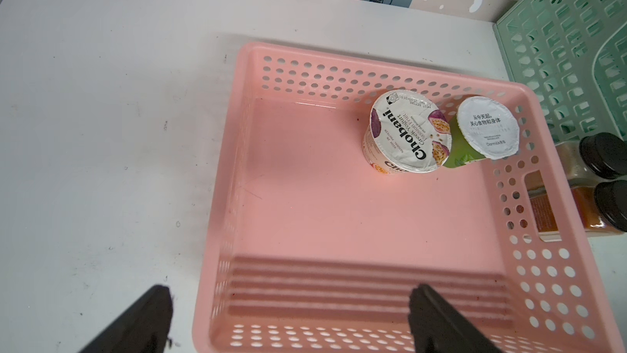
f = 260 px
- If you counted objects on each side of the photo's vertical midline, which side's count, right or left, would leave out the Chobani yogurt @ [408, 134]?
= left
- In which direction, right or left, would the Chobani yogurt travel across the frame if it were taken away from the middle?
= right
